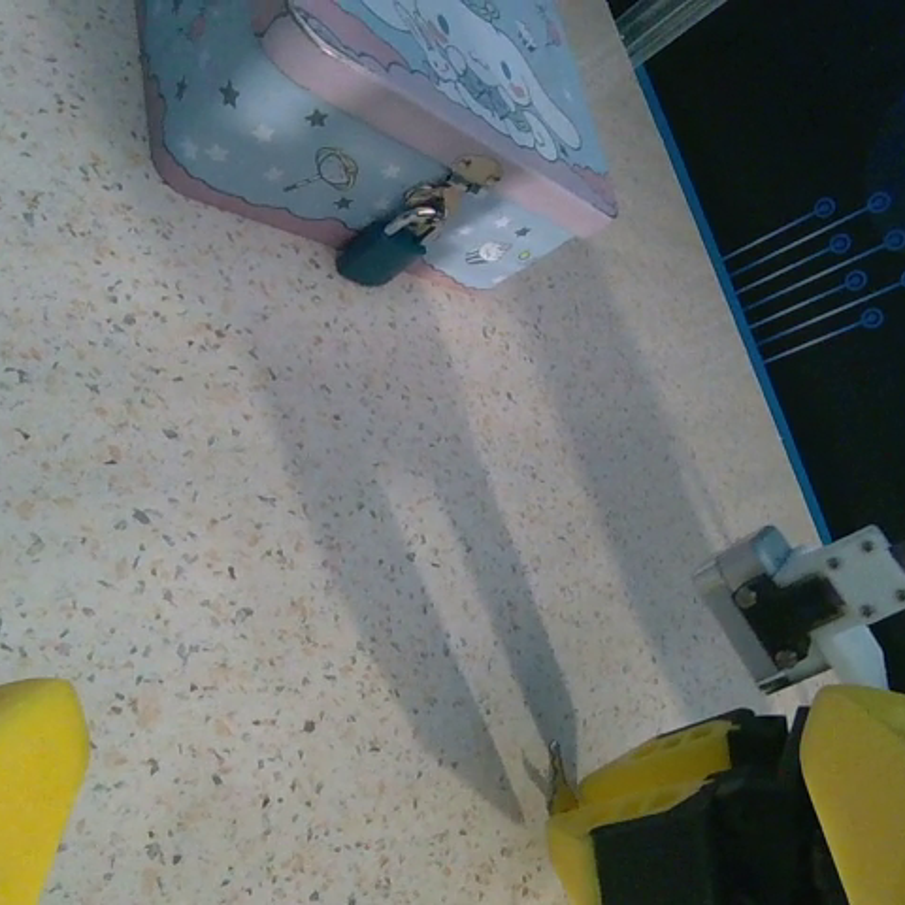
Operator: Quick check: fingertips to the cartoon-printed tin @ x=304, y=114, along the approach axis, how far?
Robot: 16.7 centimeters.
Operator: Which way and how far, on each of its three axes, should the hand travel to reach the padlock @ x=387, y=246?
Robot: Left 2.1 centimeters / up 1.7 centimeters / forward 20.7 centimeters.
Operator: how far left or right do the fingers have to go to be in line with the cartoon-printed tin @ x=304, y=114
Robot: Left 4.2 centimeters.
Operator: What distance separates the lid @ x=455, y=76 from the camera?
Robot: 23.8 centimeters.
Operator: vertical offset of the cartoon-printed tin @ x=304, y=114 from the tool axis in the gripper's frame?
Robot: Up 6.4 centimeters.
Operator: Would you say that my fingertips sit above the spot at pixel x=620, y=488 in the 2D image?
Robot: No.
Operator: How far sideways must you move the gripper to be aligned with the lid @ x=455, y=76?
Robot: Right 0.3 centimeters.
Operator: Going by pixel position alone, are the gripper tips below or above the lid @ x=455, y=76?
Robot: Below.
